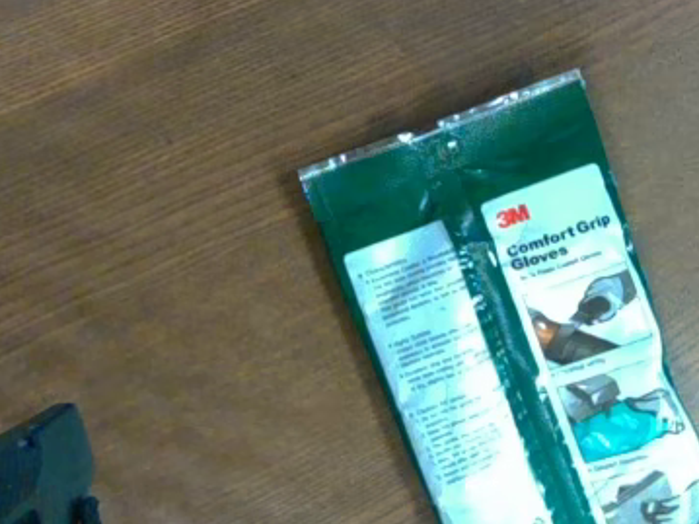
The horizontal offset in the image from the tool tip to the green packet at 470,213 is thirty-one millimetres right.
Counting only the direction the gripper points, the green packet at 470,213 is ahead of the jaw tips by two hundred two millimetres.
